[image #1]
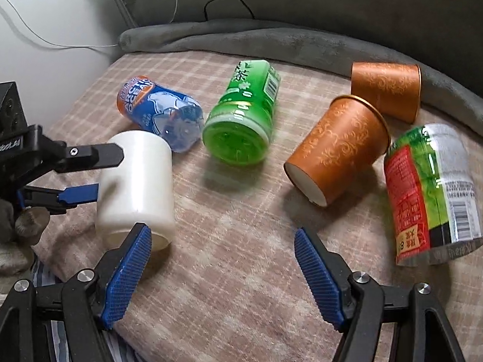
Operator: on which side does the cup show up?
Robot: Right.
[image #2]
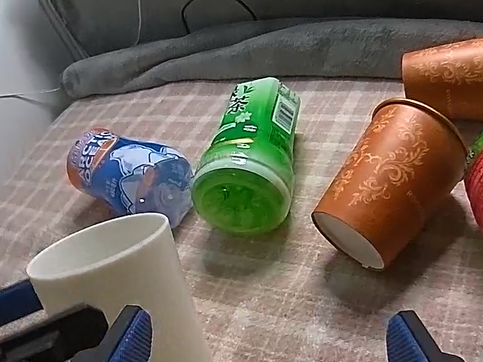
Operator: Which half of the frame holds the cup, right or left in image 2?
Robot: Right.
